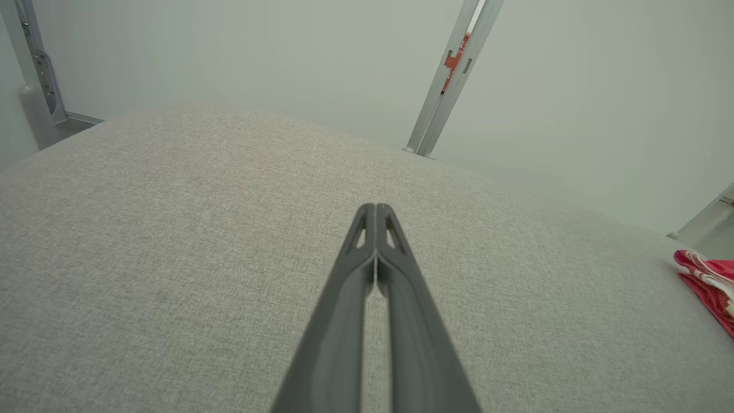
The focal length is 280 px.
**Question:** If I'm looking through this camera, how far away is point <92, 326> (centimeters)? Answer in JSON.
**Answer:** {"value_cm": 15}

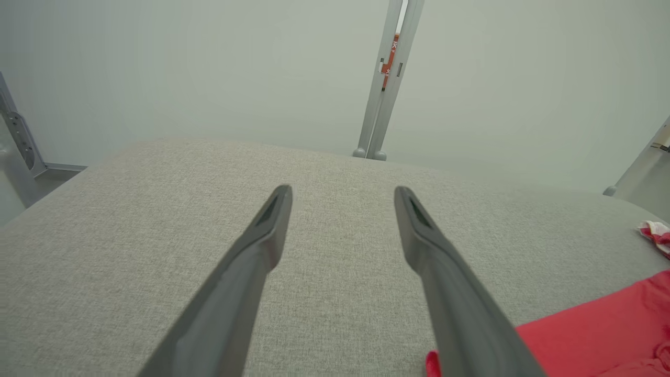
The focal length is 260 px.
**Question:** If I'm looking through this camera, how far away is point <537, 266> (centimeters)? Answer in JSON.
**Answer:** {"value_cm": 29}

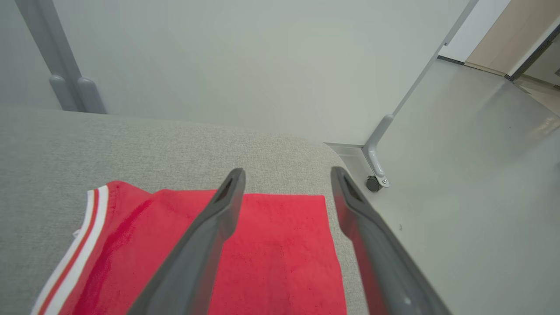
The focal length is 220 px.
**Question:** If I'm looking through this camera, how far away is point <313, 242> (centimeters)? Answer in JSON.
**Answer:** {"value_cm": 17}

